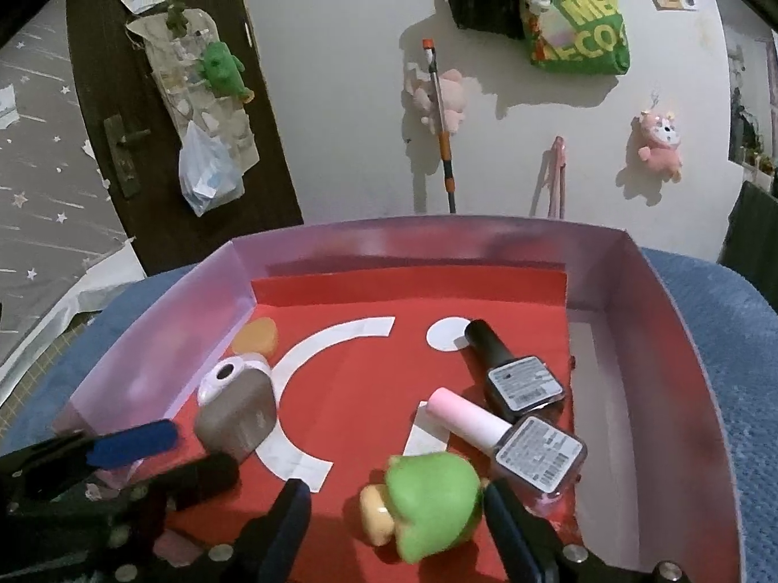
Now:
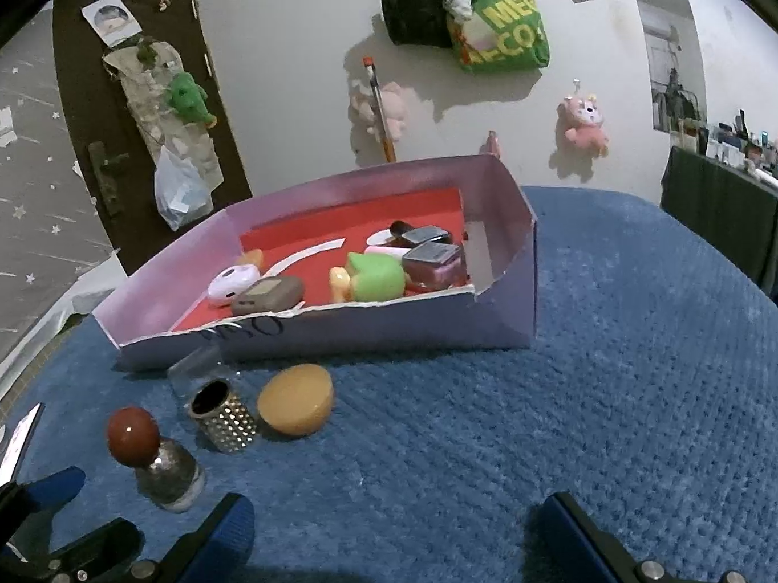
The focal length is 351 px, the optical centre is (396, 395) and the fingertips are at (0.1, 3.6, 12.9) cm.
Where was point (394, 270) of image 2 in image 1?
[469, 497]
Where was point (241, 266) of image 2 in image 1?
[243, 362]
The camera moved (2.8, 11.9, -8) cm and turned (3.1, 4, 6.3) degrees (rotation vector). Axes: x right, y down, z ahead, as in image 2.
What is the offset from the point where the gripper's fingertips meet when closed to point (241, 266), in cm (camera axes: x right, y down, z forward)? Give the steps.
In image 1: (243, 362)
Lens distortion: too large to triangulate
Depth ≈ 28.0 cm
Right of the camera ≈ -14.0 cm
Down from the camera ≈ -11.7 cm
From the fingertips = (right, down, depth) - fingertips = (-14.0, -11.7, 28.0) - (0.1, 3.6, 12.9) = (-14.1, -15.3, 15.1) cm
If I closed now, would that point be between the fingertips? no
